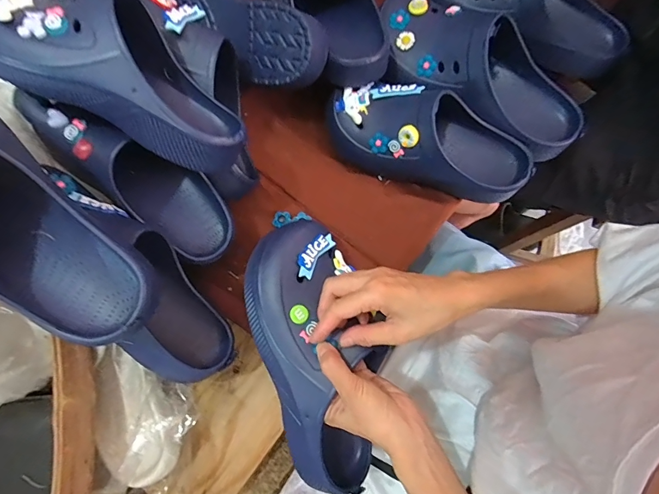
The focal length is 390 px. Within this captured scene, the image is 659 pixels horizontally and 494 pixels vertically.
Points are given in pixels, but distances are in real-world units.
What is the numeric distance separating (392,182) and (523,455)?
342mm

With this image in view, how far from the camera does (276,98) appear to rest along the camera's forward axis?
565 millimetres

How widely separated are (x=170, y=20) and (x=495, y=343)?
0.523 meters

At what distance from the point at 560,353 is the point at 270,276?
27.3cm

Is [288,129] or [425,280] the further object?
[288,129]

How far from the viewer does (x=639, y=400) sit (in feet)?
0.765

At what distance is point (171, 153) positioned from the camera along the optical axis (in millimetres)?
357

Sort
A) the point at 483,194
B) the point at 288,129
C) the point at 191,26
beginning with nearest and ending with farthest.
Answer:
the point at 191,26
the point at 483,194
the point at 288,129

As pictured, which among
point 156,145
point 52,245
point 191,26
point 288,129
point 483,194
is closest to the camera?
point 52,245

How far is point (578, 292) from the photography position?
39.6cm

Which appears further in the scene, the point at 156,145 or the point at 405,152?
the point at 405,152

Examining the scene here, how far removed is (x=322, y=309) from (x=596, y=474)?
22.9 cm

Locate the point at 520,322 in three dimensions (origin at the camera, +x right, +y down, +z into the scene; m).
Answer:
(0.245, 0.098, 0.502)

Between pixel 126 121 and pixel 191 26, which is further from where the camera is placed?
pixel 191 26

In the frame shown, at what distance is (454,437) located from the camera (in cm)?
44.8

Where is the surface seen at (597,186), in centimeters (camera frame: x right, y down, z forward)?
(39.9, -9.0, 59.0)

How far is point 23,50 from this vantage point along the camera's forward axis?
319 millimetres

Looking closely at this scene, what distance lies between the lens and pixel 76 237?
0.320 meters

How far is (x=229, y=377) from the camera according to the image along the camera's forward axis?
47.2 cm

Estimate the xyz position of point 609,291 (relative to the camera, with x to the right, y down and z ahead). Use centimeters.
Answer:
(27.3, 4.4, 38.6)

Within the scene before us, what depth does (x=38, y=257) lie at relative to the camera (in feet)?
1.036

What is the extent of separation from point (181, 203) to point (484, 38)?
0.409 metres

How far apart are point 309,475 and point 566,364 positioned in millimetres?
270
